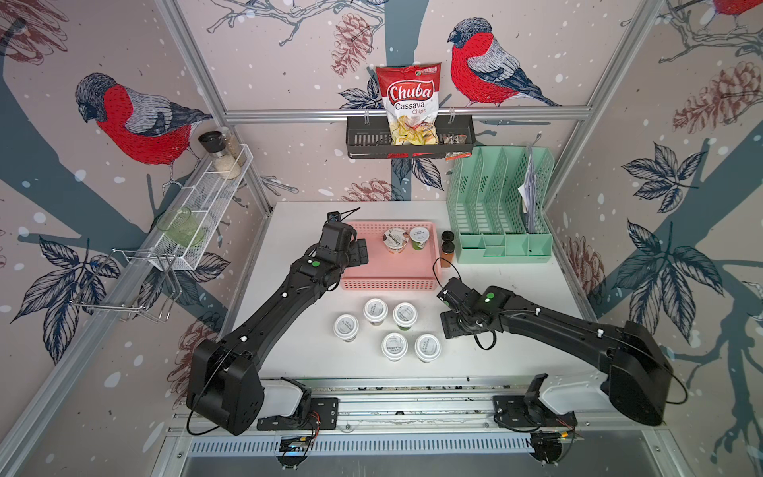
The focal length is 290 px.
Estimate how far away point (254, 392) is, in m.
0.430
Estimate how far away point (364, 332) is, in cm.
88.9
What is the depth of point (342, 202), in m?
1.262
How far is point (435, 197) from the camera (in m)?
1.259
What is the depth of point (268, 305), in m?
0.499
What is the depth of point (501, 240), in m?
1.044
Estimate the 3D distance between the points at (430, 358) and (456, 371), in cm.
12.1
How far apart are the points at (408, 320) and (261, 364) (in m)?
0.469
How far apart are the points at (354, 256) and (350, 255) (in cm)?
1.3
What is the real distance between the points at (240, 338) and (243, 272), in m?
0.736
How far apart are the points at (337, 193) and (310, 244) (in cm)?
25.9
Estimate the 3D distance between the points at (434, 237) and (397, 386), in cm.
48.6
